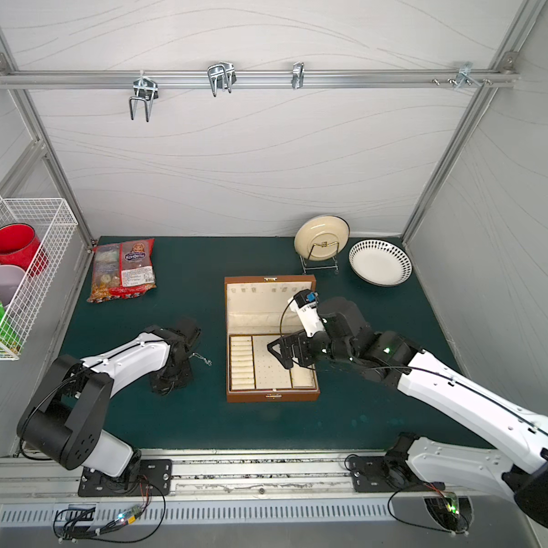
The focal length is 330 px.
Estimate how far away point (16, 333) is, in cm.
59.1
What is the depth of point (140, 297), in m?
1.068
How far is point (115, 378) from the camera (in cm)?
49.1
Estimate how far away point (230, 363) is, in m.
0.866
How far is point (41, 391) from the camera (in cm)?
46.2
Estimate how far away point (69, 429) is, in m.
0.441
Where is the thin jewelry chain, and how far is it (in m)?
(209, 363), 0.930 m
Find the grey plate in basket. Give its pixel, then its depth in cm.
(8, 277), 63.9 cm
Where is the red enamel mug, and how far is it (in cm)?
(16, 243), 66.6 cm
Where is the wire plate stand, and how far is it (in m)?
(334, 267), 1.121 m
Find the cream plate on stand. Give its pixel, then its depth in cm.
(320, 238), 103.0 cm
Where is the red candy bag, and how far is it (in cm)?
(122, 269), 108.1 cm
